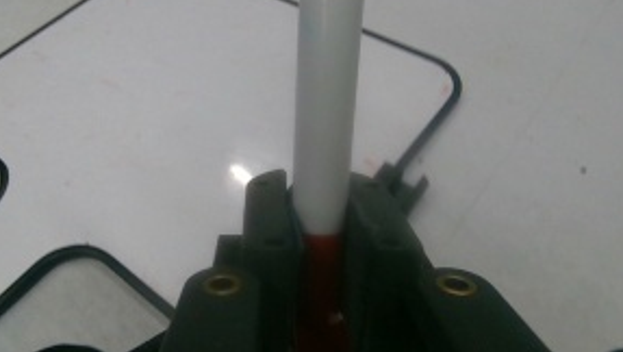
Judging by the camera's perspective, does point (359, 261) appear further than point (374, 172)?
No

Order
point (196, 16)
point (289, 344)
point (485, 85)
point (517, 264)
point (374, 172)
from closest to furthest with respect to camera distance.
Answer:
1. point (289, 344)
2. point (517, 264)
3. point (374, 172)
4. point (485, 85)
5. point (196, 16)

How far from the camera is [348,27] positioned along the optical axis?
0.08m

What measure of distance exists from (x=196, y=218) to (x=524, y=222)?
0.396 feet

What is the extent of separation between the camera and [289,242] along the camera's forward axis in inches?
3.12

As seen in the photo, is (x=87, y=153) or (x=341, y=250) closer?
(x=341, y=250)

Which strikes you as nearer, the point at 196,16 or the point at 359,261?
the point at 359,261

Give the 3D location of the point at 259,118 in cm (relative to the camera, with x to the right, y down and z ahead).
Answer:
(-2.3, -2.5, 20.6)

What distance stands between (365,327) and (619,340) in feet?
0.38

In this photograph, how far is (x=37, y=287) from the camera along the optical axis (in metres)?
0.16

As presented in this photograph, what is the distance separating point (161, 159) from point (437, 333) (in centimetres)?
15.4

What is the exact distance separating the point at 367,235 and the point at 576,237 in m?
0.13

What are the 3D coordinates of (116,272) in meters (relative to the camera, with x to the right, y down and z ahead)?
(-0.070, 0.035, 0.163)

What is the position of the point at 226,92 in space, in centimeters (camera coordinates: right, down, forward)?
(-3.9, -3.8, 21.6)

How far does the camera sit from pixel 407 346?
76 mm

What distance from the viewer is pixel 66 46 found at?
238 mm

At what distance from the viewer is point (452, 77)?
0.22 meters

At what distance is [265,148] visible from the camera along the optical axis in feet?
0.64

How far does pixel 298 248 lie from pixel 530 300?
0.11 m

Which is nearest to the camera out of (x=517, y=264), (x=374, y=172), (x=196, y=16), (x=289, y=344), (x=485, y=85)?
(x=289, y=344)

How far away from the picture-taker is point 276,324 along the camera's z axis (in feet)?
0.25

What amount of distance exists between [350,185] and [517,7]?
0.20 m

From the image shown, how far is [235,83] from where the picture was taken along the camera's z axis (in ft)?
0.72
